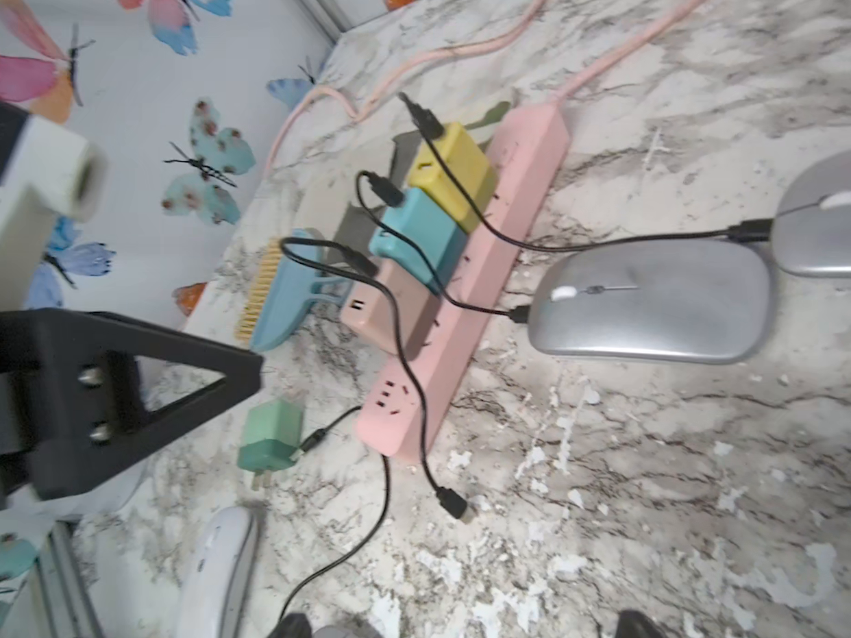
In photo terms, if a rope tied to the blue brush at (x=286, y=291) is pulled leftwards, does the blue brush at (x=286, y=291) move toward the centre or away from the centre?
Away from the centre
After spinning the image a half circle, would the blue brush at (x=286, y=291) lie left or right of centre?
Right
